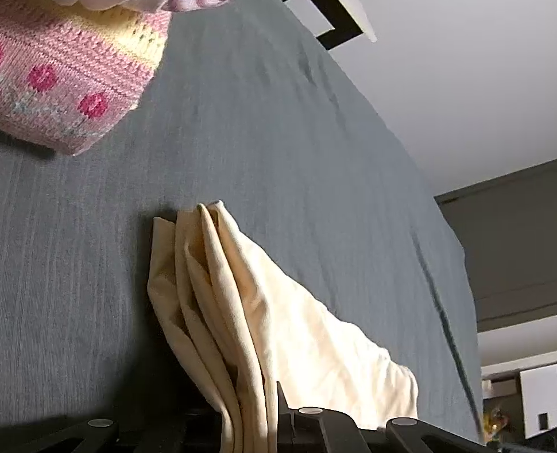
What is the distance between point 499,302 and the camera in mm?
2236

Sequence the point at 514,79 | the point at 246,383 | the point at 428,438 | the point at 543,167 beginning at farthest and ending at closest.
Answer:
the point at 543,167 > the point at 514,79 > the point at 246,383 > the point at 428,438

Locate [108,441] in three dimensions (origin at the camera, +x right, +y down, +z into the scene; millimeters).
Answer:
(-35, 44, 76)

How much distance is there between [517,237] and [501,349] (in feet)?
2.196

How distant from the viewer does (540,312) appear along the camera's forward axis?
2.062 m

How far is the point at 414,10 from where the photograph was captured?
1450 millimetres

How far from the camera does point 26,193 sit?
8.8 cm

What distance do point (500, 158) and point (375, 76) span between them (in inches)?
39.95

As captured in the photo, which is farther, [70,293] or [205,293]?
[205,293]

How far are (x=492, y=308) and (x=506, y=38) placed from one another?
1.478 metres

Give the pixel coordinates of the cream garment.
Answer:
(251, 305)

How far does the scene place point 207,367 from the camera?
4.26 inches

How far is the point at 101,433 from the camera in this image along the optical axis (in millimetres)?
78

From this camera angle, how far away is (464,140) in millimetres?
2131

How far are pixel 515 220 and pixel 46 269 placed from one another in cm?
270.3

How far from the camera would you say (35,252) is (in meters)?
0.086

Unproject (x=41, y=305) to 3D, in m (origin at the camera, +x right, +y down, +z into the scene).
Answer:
(-0.052, 0.016, 0.084)
